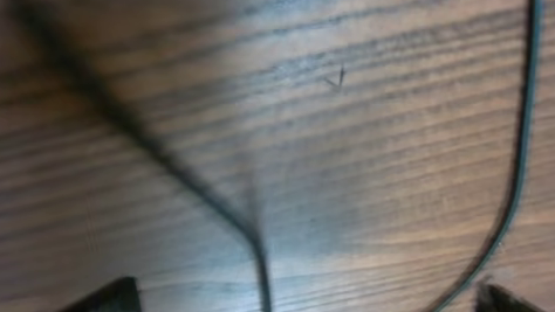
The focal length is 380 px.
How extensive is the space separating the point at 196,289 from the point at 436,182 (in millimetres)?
112

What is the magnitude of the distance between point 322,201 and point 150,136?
0.230 feet

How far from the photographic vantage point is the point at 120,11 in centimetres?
12.2

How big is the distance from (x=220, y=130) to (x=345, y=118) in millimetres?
47

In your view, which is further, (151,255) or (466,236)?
(466,236)

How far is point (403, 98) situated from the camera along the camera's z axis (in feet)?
0.480

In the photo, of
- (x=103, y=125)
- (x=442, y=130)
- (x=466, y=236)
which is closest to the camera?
(x=103, y=125)

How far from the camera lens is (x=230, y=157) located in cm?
14.3

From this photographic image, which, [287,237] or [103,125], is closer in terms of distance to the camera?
[103,125]

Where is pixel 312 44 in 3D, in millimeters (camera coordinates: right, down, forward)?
(12, -39, 134)

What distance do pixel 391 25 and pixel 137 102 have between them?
3.66 inches

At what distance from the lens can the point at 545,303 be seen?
7.91 inches

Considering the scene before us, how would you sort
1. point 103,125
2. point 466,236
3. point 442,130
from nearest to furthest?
point 103,125 → point 442,130 → point 466,236

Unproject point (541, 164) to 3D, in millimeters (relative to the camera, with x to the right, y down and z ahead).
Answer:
(124, 4, 168)

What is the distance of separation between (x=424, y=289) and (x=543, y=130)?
94 millimetres

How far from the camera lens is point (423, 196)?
16.3 centimetres

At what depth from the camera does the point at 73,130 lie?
0.131m

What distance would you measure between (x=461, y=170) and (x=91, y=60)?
0.149m

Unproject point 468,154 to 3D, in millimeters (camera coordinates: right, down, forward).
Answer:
(84, -1, 159)

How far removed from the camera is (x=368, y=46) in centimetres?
13.7

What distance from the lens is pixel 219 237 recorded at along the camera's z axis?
0.502 feet

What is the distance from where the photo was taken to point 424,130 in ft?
0.499

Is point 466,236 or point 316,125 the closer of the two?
point 316,125
